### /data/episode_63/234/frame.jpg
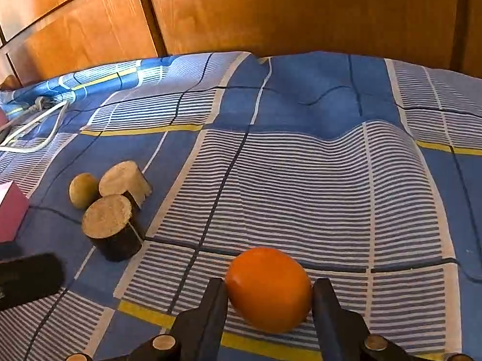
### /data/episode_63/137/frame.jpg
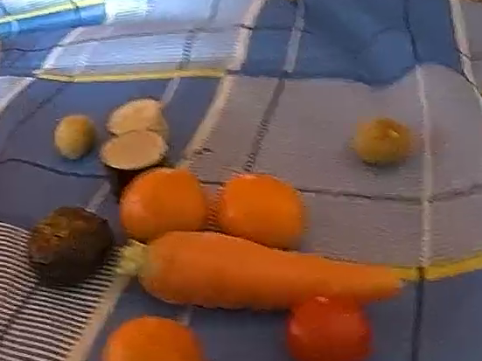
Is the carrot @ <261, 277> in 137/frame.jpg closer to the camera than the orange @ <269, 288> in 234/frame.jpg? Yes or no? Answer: No.
